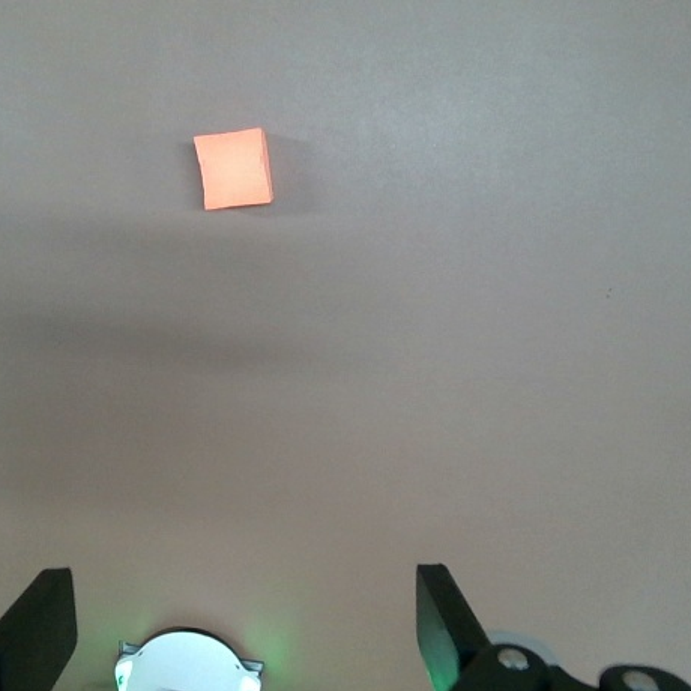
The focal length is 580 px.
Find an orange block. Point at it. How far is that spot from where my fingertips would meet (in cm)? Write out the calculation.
Where the fingertips would meet: pixel (246, 574), depth ≈ 16.4 cm
Orange block: pixel (236, 168), depth ≈ 52.5 cm
Forward = object depth − fingertip depth = 52.5 − 16.4 = 36.1 cm
Right of the fingertips ≈ -3.3 cm
Down from the fingertips ≈ -23.5 cm
Total distance = √(forward² + right² + down²) = √(36.1² + (-3.3)² + (-23.5)²) = 43.2 cm
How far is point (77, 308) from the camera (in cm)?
60.8
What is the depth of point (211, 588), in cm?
71.3
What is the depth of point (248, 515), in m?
0.677
